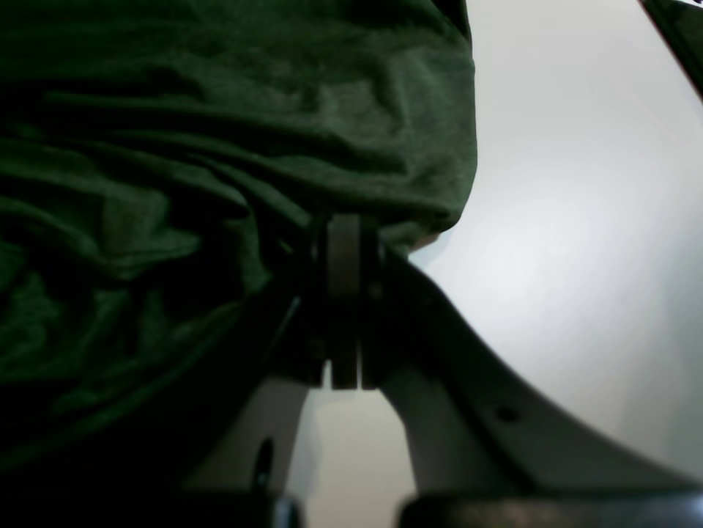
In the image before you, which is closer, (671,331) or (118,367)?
(118,367)

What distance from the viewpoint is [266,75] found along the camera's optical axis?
22.1cm

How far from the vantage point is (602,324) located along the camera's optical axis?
0.237 metres

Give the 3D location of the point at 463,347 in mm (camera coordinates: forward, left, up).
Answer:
(69, -19, -14)

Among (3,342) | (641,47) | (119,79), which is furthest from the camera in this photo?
(641,47)

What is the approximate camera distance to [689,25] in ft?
1.474

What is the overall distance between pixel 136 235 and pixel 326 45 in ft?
0.554

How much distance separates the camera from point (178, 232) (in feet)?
0.547

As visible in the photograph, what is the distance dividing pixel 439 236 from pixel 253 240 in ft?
0.371

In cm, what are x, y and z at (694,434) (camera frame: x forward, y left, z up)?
(21.7, -18.9, -9.4)

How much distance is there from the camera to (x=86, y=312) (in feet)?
0.475

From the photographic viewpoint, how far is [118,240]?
0.490ft

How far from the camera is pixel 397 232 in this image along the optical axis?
0.692ft

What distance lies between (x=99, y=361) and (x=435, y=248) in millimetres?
170

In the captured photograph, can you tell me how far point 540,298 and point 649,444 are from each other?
0.091m

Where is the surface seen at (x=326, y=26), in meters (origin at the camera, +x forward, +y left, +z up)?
(0.255, 0.016, 0.151)

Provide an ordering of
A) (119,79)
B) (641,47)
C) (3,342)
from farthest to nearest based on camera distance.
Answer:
(641,47) → (119,79) → (3,342)

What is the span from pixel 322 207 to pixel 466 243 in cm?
9.3

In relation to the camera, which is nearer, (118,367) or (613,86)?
(118,367)

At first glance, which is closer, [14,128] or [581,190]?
[14,128]

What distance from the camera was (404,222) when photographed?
21.5 cm

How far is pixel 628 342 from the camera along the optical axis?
0.236 metres

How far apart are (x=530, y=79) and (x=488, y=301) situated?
0.753 feet
